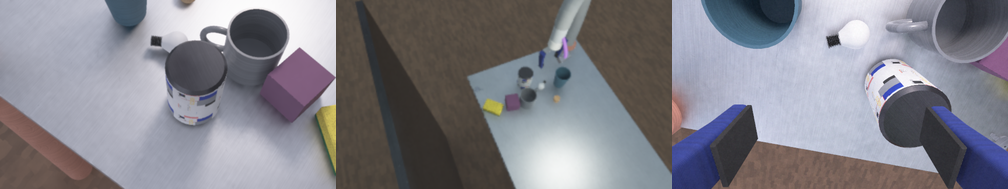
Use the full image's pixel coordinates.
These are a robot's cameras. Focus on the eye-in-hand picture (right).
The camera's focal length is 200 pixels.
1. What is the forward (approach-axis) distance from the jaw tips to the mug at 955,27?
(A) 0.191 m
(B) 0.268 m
A
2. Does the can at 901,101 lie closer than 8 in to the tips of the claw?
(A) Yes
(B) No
A
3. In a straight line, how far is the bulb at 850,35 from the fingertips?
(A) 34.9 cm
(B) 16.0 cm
B
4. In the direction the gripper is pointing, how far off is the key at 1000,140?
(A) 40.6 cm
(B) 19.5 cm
B
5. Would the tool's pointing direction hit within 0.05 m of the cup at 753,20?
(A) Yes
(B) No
B
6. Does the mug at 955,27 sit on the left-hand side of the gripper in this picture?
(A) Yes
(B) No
B
